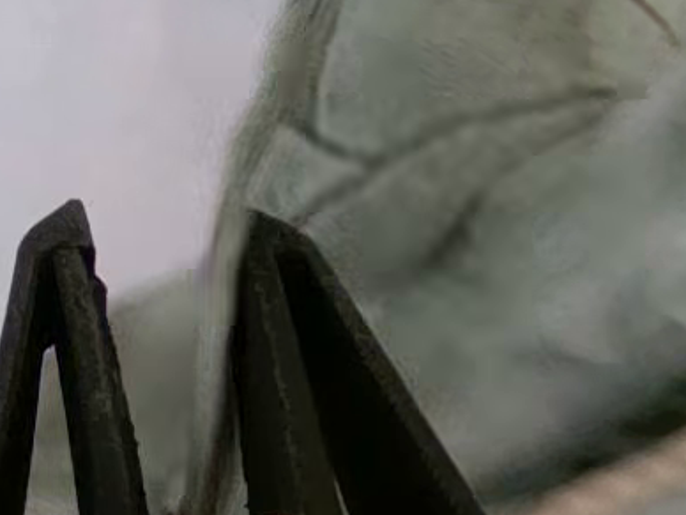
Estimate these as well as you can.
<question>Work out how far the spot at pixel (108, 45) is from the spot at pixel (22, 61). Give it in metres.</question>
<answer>around 0.055 metres</answer>
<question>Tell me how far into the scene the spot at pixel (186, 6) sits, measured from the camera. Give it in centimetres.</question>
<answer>around 46.8 centimetres</answer>
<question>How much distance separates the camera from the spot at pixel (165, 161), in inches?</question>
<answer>around 18.3 inches</answer>
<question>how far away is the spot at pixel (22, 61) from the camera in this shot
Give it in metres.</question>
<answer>around 0.519 metres</answer>
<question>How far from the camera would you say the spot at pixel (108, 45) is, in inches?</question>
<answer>around 19.3 inches</answer>
